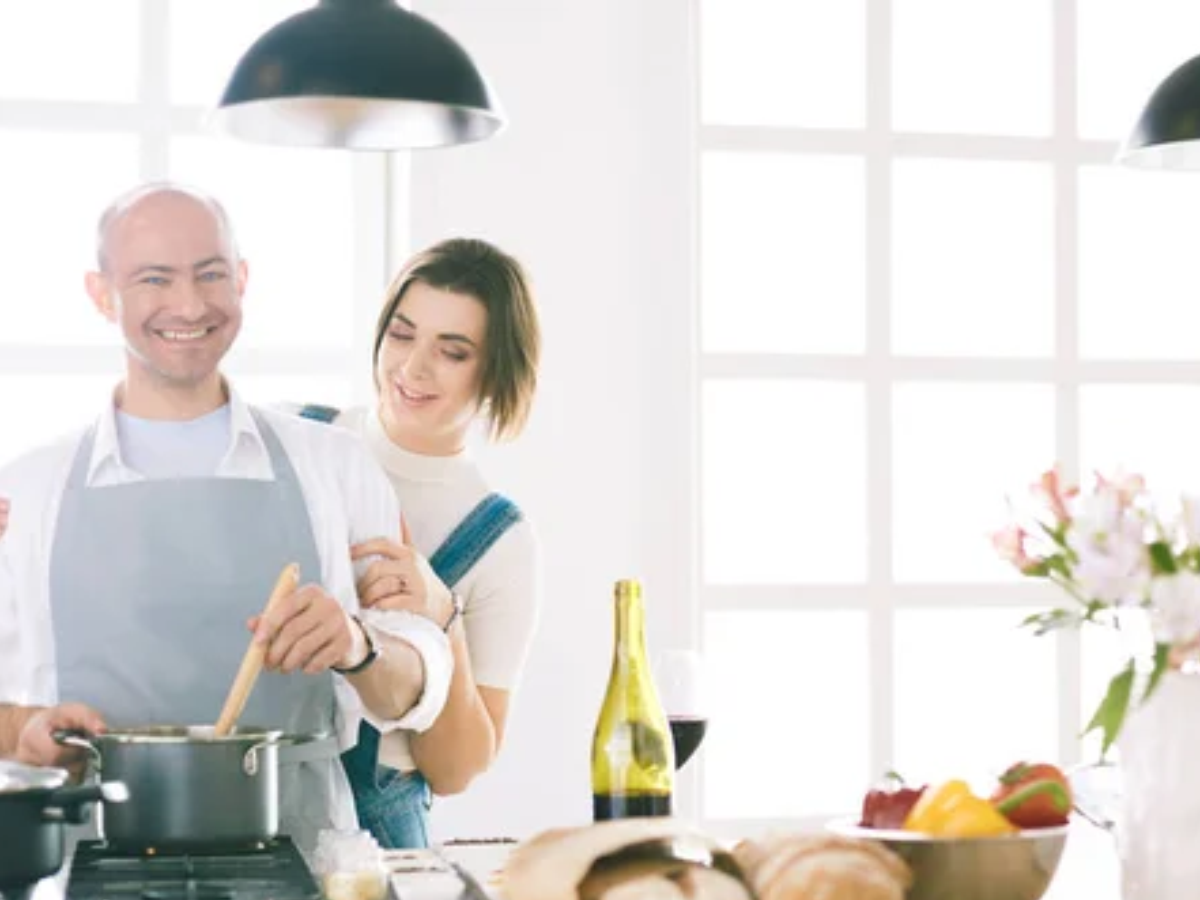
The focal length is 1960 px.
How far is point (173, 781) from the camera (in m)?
1.865
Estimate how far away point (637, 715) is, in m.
2.318
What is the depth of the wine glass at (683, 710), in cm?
245.7
